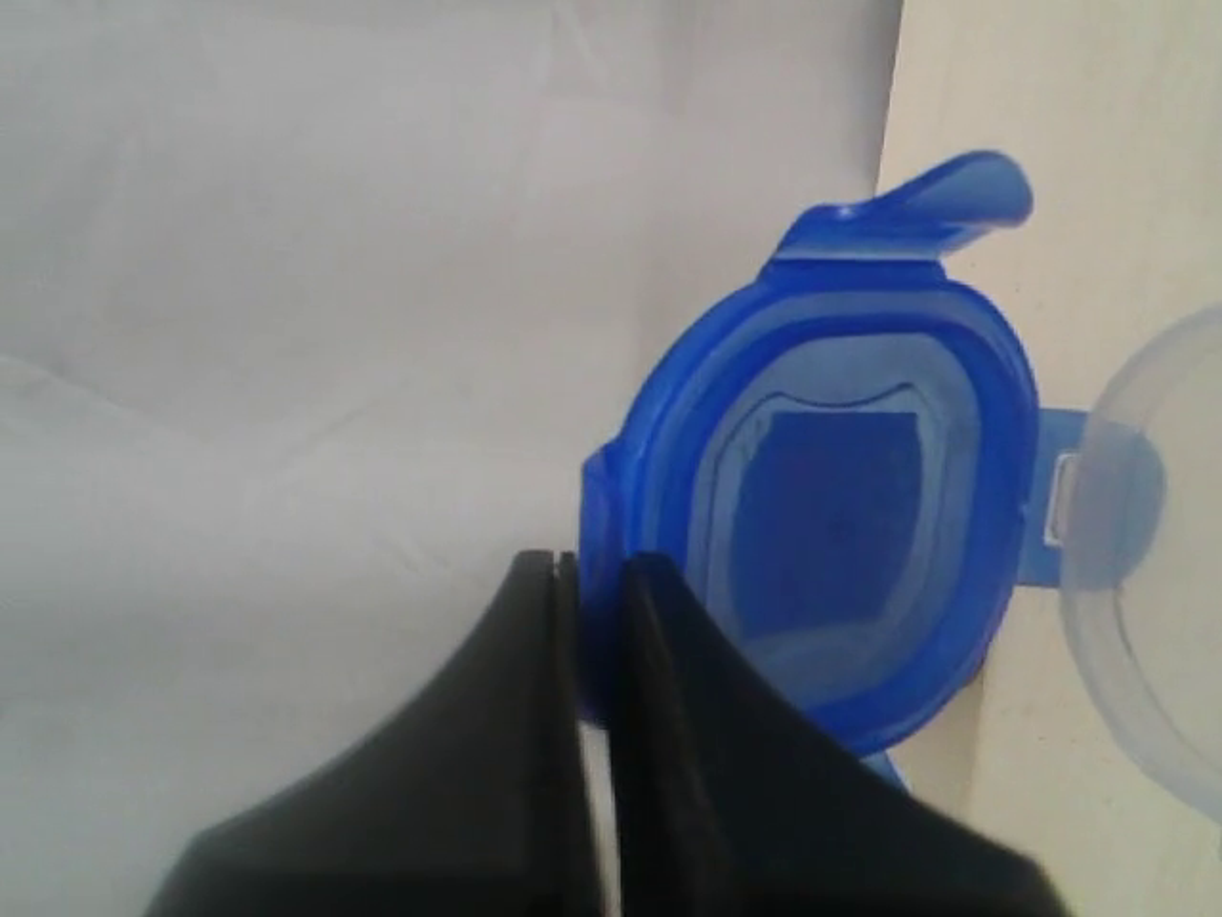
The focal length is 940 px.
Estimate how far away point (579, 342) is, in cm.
48.3
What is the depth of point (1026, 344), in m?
0.398
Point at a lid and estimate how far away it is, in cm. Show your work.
Location: (1131, 677)
Opposite edges: (1141, 350), (1141, 767)
Span in the image = 767 - 350 = 417 px
Physical span ≈ 15.1 cm
Distance = focal length × physical span / span in the image = 940 × 15.1 / 417 = 34.0 cm
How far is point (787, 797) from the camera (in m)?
0.065
